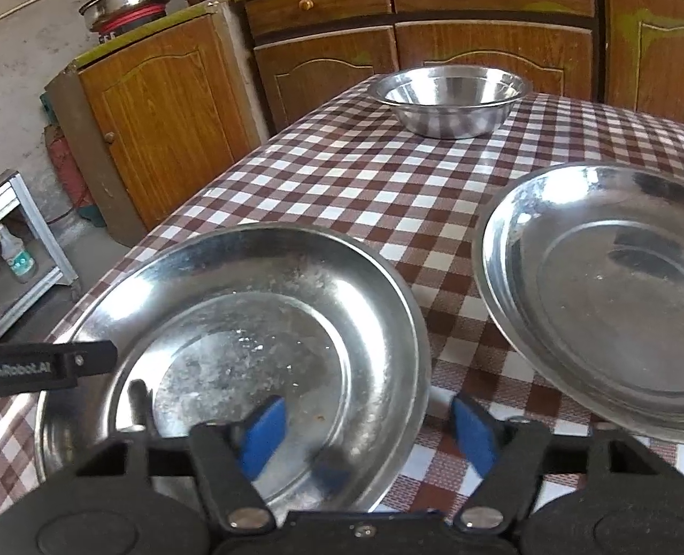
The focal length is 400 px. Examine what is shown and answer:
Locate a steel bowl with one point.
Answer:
[448,98]

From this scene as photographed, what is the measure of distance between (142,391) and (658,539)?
217 mm

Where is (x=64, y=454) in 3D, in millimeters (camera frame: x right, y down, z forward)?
(-131, 79, 138)

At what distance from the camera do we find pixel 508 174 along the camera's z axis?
291mm

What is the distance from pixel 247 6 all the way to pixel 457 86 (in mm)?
656

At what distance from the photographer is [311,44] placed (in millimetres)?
751

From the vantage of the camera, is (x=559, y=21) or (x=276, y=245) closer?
(x=276, y=245)

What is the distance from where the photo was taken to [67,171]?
1.308 m

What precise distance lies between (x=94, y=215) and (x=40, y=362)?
165.8 centimetres

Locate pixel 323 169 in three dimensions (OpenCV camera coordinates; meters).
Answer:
(-0.017, -0.098, 0.353)

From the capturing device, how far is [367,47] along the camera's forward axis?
0.697m

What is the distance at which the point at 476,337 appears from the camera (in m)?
0.187

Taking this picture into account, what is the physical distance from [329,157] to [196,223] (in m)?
0.141

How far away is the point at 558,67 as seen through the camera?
0.533 m

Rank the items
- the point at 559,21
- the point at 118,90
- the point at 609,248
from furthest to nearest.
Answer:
the point at 118,90 > the point at 559,21 > the point at 609,248

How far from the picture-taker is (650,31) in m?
0.384

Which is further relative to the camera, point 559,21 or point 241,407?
point 559,21

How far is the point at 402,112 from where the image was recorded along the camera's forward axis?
0.353 meters

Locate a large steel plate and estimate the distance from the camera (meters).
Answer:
(255, 327), 0.218 meters
